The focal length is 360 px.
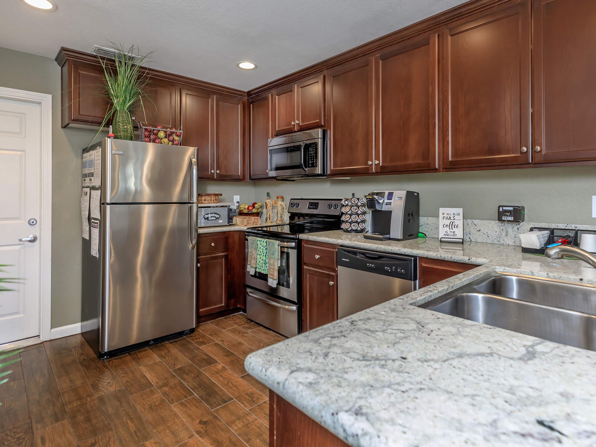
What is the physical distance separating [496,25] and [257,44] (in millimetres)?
1594

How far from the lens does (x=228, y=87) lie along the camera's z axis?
12.1ft

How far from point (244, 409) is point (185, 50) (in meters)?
2.56

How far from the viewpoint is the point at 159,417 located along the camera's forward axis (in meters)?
1.93

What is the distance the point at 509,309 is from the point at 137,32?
2754 mm

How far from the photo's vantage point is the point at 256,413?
6.43 feet

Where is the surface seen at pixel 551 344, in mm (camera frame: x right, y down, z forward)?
(530, 253, 731)

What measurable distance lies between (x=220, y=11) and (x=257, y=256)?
73.9 inches

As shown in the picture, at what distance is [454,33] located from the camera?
85.7 inches

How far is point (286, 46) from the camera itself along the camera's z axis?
2692 millimetres

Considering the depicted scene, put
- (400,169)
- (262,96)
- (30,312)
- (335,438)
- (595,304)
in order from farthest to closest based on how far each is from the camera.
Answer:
(262,96)
(30,312)
(400,169)
(595,304)
(335,438)

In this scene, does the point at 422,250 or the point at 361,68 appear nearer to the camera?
the point at 422,250

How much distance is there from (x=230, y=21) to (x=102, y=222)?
5.39 feet

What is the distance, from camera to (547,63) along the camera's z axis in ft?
5.97

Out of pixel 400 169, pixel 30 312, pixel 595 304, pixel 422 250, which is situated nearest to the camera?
pixel 595 304

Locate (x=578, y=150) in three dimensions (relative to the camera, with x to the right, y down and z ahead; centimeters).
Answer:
(140, -36, 174)

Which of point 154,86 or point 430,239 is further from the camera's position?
point 154,86

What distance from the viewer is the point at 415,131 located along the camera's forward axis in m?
2.39

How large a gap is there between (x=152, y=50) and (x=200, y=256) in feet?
5.64

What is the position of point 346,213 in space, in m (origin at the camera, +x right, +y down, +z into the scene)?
(0.41, -0.08, 2.93)

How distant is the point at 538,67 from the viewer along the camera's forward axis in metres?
1.85

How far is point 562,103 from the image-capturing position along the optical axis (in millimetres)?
1782
